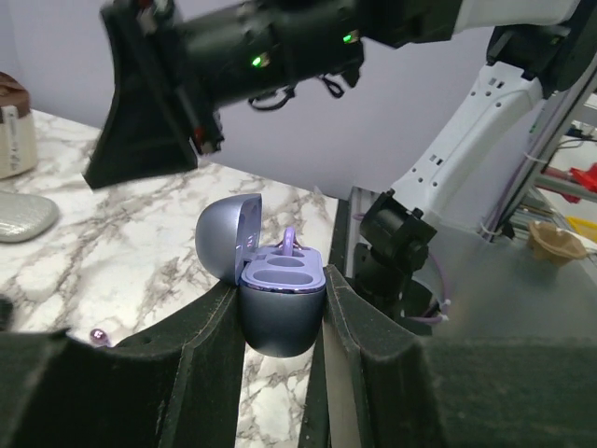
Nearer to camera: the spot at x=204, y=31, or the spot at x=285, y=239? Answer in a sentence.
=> Between the spot at x=204, y=31 and the spot at x=285, y=239, the one that comes first in depth is the spot at x=285, y=239.
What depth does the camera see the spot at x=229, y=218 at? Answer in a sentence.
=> Relative to the camera, the spot at x=229, y=218 sits at a depth of 10.5 cm.
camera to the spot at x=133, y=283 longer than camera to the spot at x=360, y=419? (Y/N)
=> Y.
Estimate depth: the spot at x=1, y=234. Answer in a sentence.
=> In camera coordinates, the spot at x=1, y=234 has a depth of 44.4 cm.
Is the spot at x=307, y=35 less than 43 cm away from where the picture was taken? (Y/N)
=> Y.
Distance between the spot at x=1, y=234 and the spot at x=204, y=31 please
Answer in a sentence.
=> The actual distance between the spot at x=1, y=234 and the spot at x=204, y=31 is close to 40.9 cm.
